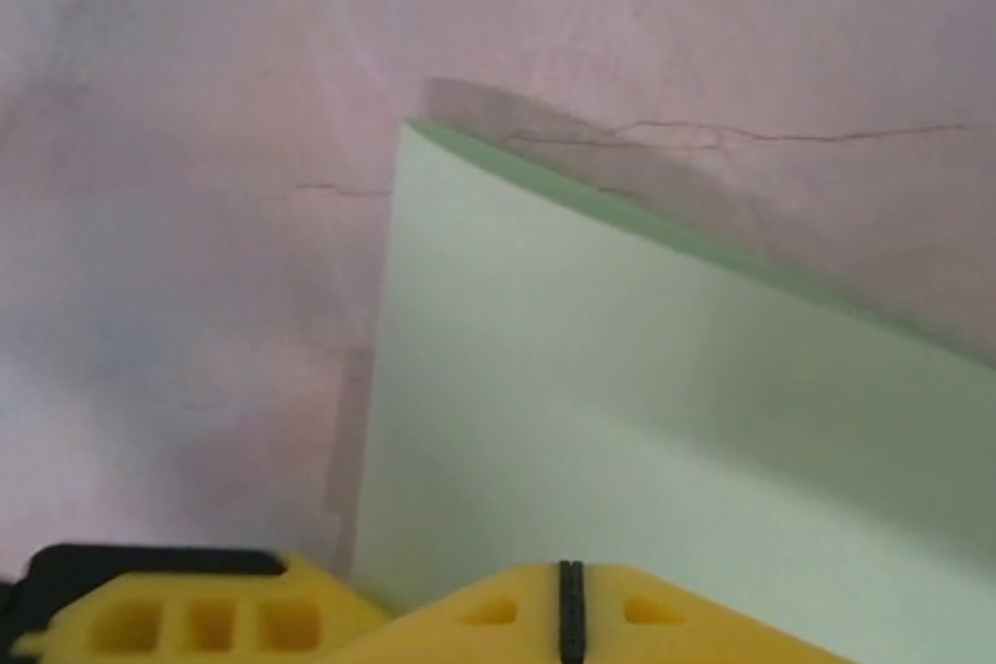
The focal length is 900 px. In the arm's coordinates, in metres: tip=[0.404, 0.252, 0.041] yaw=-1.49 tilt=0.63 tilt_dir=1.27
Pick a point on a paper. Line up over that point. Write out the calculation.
Paper: pixel (731, 456)
Where the gripper would land: (690, 507)
Gap right in the picture ≈ 0.006 m
Gap up in the picture ≈ 0.009 m
Picture right, in the arm's axes = (cos(yaw), sin(yaw)) = (cos(-1.49), sin(-1.49)) = (0.081, -0.997)
Picture up, in the arm's axes = (-sin(yaw), cos(yaw)) = (0.997, 0.081)
Move = gap right * picture right + gap up * picture up = 0.006 * (0.081, -0.997) + 0.009 * (0.997, 0.081) = (0.009, -0.005) m
Goal = tip + move = (0.404, 0.252) + (0.009, -0.005) = (0.413, 0.247) m
Distance to move = sqrt(0.009^2 + (-0.005)^2) = 0.010 m
Lined up before moving (within 0.02 m)? 0.010 < 0.02, so yes
